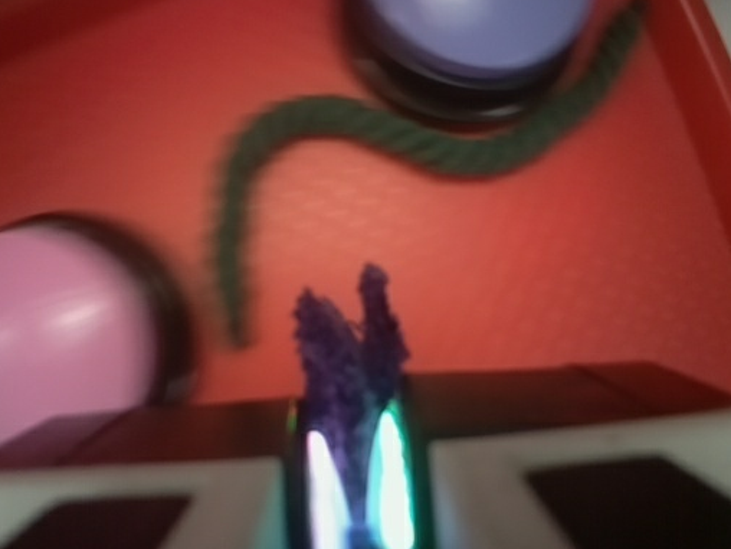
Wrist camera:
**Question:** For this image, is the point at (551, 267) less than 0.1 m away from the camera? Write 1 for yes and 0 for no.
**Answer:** 0

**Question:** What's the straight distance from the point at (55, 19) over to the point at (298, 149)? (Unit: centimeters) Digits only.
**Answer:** 9.9

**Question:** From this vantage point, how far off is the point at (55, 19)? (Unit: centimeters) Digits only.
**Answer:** 15.6

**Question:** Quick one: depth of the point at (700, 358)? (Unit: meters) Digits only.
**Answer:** 0.175

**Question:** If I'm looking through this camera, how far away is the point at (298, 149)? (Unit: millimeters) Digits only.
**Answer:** 166

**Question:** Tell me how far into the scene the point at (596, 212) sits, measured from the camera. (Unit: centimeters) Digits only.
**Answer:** 17.2

